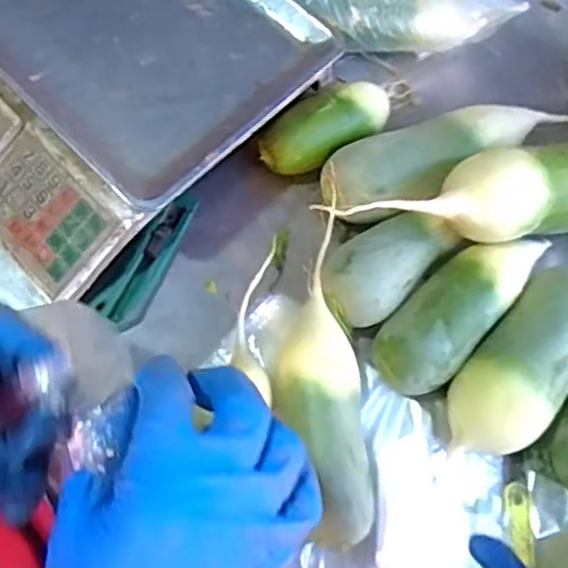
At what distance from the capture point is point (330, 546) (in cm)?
53.7

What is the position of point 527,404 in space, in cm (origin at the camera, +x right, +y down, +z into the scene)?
(17.5, 8.5, 56.5)

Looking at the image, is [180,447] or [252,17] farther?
[252,17]

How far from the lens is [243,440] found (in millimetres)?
272

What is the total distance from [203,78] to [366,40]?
0.661ft

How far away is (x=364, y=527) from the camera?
1.713ft

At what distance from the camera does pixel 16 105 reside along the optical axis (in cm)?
55.2

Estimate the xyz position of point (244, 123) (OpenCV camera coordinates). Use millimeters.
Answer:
(-32, -127, 548)

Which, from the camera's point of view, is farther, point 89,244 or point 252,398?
point 89,244

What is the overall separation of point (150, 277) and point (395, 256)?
0.671ft

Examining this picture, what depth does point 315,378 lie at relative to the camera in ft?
1.788

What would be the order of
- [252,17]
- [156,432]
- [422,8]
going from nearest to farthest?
1. [156,432]
2. [252,17]
3. [422,8]

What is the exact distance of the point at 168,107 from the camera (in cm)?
55.9

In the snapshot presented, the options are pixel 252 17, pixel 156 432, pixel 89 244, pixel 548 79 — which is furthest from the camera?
pixel 548 79

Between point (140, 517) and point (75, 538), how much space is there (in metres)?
0.027

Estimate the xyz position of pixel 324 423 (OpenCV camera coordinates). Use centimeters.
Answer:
(2.7, 9.9, 53.7)

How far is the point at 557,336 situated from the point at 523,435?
7.9 centimetres

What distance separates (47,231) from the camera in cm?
55.2

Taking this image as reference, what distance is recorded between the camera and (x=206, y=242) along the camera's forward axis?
0.629 metres

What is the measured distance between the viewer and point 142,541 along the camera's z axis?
0.834 feet

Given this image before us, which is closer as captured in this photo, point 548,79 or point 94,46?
point 94,46

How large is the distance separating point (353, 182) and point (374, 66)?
18.5 centimetres

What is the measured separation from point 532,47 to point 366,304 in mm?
391
